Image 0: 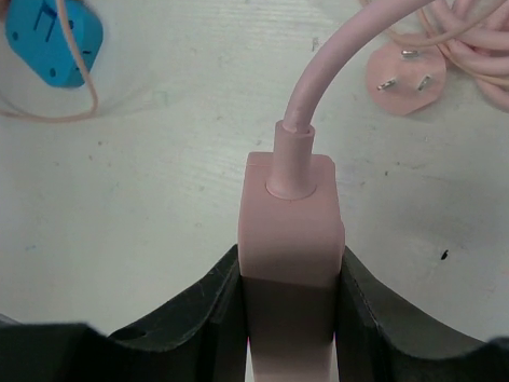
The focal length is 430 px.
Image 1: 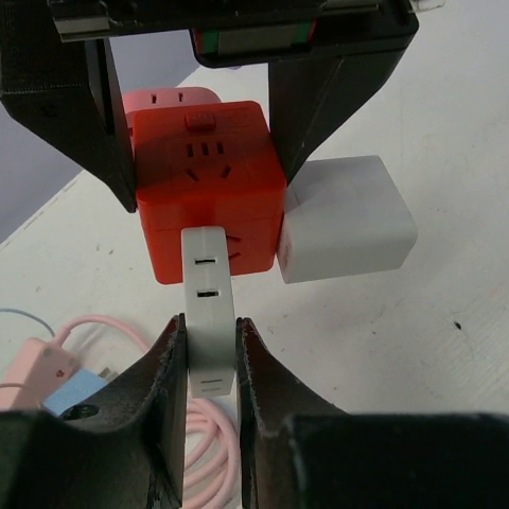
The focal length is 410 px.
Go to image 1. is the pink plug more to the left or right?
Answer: left
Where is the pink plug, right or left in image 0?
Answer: right
